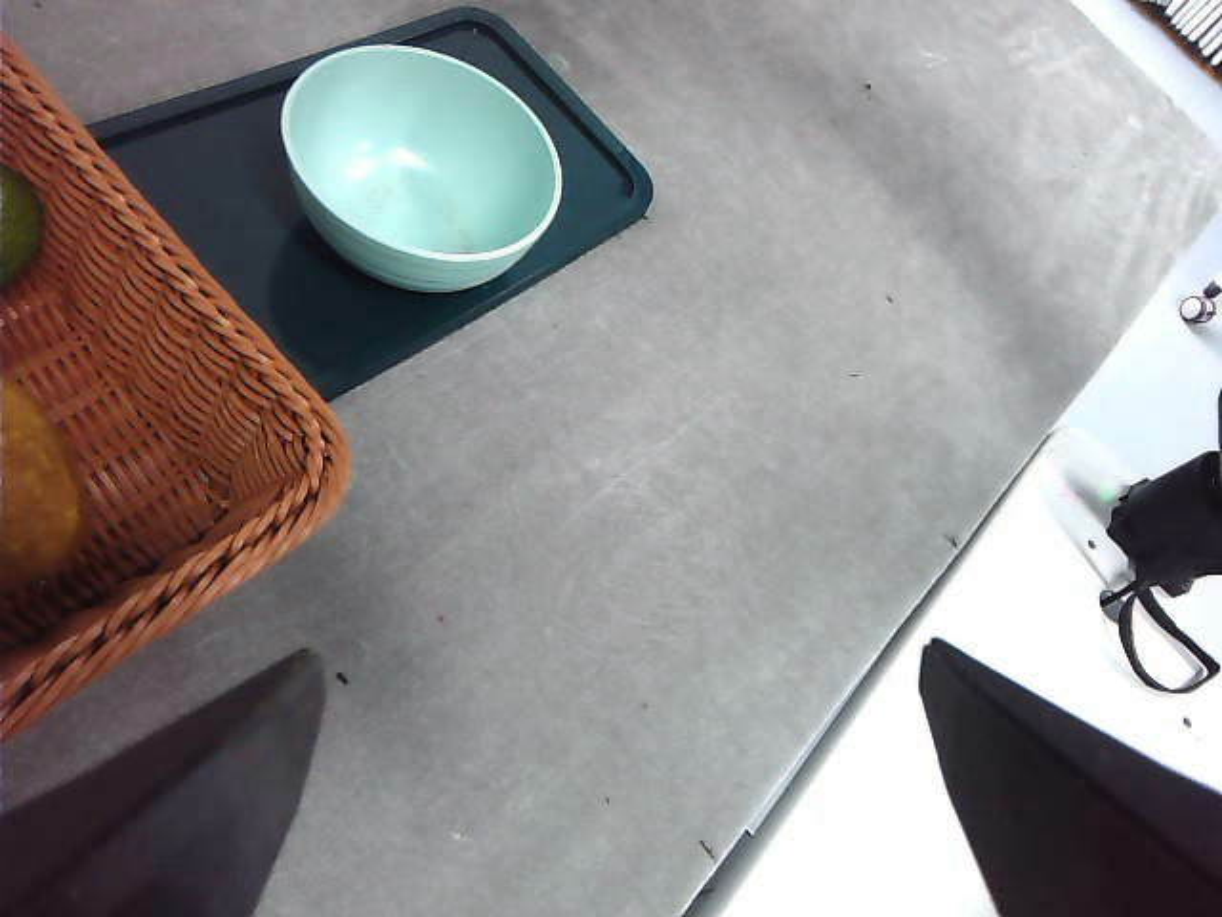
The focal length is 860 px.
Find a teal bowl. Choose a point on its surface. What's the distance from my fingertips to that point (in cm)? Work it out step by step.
Where the fingertips would meet: pixel (632, 667), depth ≈ 12.3 cm
Teal bowl: pixel (422, 161), depth ≈ 43.5 cm
Ahead = object depth - fingertip depth = 43.5 - 12.3 = 31.2 cm
Right of the fingertips ≈ -10.2 cm
Down from the fingertips ≈ -17.9 cm
Total distance = sqrt(ahead^2 + right^2 + down^2) = sqrt(31.2^2 + (-10.2)^2 + (-17.9)^2) = 37.4 cm
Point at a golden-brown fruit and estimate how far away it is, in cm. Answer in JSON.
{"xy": [29, 505], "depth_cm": 26.8}
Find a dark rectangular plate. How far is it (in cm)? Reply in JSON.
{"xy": [575, 191], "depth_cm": 48.2}
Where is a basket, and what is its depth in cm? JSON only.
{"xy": [155, 440], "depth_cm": 33.5}
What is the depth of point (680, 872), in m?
0.34
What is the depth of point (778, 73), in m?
0.61
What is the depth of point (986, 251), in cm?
60.5
